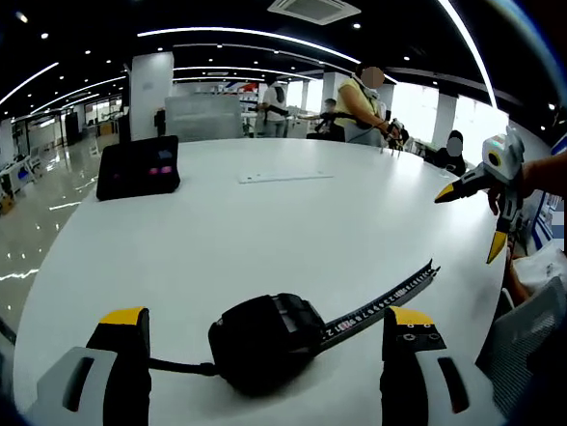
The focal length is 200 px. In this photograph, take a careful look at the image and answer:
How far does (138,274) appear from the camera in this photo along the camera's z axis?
0.722 ft

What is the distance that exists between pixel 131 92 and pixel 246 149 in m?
4.726

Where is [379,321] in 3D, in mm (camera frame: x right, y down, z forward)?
(119, 131, 205)

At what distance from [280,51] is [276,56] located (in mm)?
1071

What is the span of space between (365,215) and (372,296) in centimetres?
23.1

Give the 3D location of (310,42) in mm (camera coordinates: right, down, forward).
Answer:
(693, -3912, 3473)

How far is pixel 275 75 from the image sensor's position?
5.743 metres

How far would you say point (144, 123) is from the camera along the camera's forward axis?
12.013 feet

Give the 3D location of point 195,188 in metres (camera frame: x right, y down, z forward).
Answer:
(-0.216, -0.060, 0.467)

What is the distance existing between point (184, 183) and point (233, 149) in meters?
0.423

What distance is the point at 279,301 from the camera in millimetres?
122

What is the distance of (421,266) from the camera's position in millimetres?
296

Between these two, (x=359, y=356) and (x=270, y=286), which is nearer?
(x=359, y=356)

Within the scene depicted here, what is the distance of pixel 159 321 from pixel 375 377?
240mm

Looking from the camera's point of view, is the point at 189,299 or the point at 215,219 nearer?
the point at 189,299

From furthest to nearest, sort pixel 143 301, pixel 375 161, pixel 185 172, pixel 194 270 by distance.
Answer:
pixel 375 161, pixel 185 172, pixel 194 270, pixel 143 301

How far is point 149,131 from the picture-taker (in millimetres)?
3828

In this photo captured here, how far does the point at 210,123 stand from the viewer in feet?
3.426

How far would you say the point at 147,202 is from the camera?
0.386m

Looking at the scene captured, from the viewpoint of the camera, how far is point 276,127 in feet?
9.436

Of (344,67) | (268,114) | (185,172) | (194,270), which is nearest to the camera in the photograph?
(194,270)

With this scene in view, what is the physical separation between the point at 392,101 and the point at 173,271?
6983 millimetres

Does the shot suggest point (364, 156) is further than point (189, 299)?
Yes
